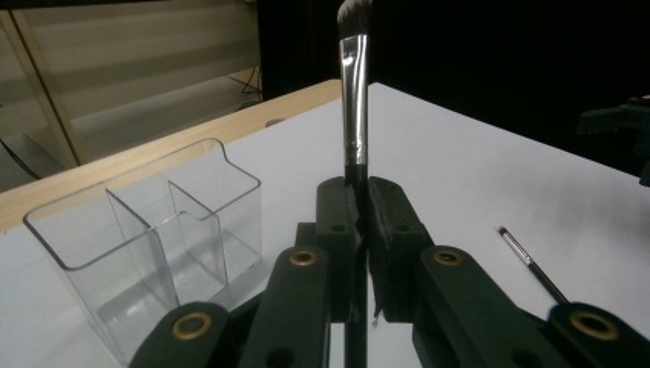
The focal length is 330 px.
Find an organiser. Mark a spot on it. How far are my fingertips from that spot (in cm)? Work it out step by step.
Where the fingertips would meet: pixel (355, 203), depth ≈ 11.2 cm
Organiser: pixel (149, 238), depth ≈ 18.2 cm
Forward = object depth - fingertip depth = 18.2 - 11.2 = 7.0 cm
Right of the fingertips ≈ -10.7 cm
Down from the fingertips ≈ 2.4 cm
Distance = sqrt(forward^2 + right^2 + down^2) = sqrt(7.0^2 + (-10.7)^2 + 2.4^2) = 13.0 cm
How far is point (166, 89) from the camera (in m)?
1.510
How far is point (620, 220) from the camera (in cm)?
39.4
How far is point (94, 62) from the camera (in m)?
1.223
